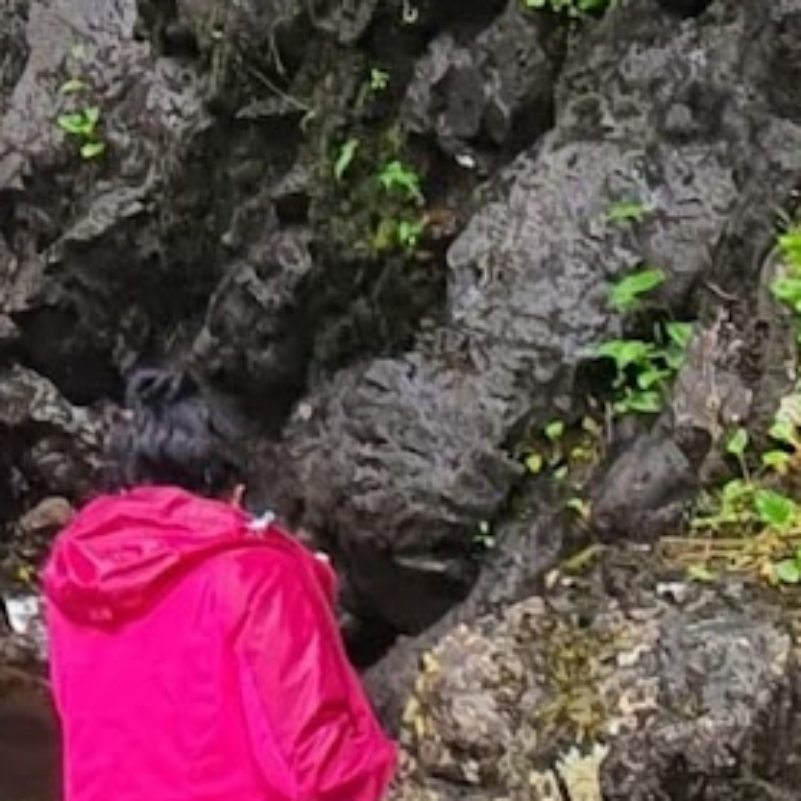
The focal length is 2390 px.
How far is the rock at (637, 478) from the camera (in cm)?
455.1
